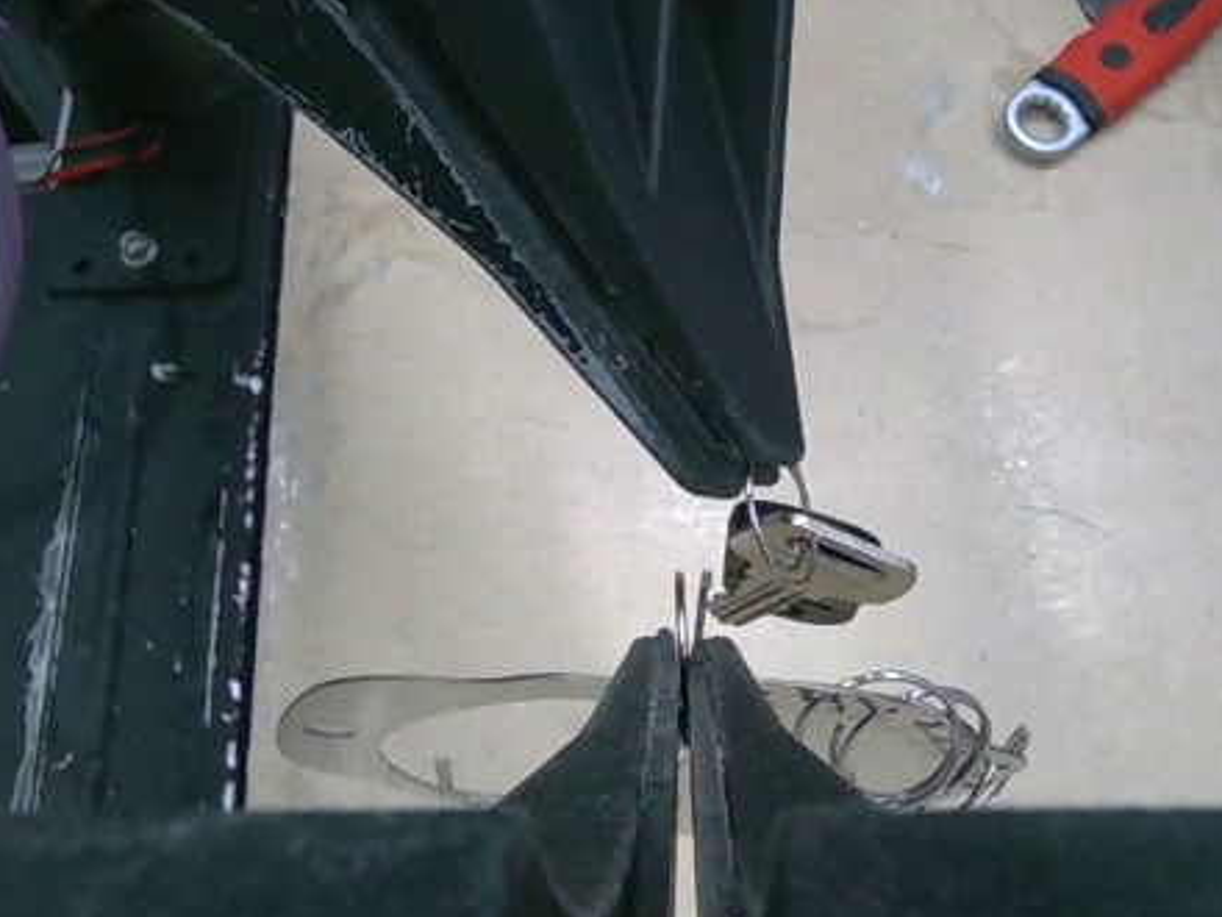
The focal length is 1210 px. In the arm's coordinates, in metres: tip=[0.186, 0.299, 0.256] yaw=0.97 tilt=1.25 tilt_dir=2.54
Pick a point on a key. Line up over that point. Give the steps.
Key: at (831, 573)
Where the gripper would land: (679, 836)
Error right in the image ≈ 0.019 m
Error up in the image ≈ 0.009 m
Image right, in the arm's axes = (cos(yaw), sin(yaw)) = (cos(0.97), sin(0.97)) = (0.565, 0.825)
Image up, in the arm's axes = (-sin(yaw), cos(yaw)) = (-0.825, 0.565)
Move = error right · image right + error up · image up = 0.019 · (0.565, 0.825) + 0.009 · (-0.825, 0.565) = (0.003, 0.021) m
Target = tip + move = (0.186, 0.299) + (0.003, 0.021) = (0.189, 0.320) m
Length of the move = √(0.003² + 0.021²) = 0.021 m
Already lined up (within 0.02 m)? 0.021 ≥ 0.02, so no
